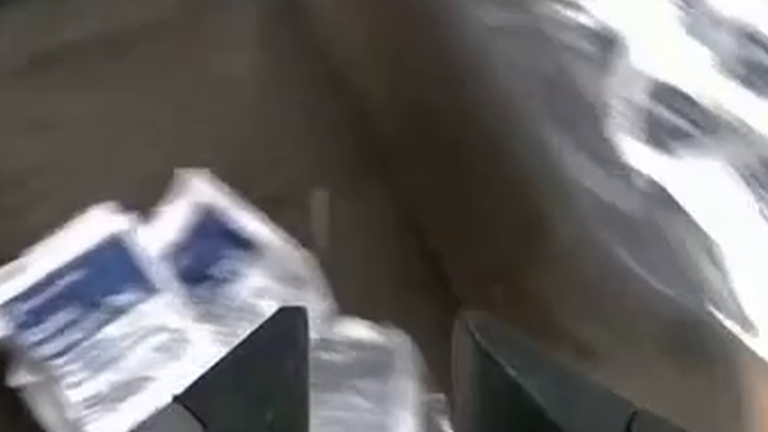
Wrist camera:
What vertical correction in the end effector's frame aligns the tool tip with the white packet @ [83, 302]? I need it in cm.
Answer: 2.1 cm down
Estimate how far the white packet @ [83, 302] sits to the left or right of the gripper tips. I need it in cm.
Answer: 6.7 cm to the left
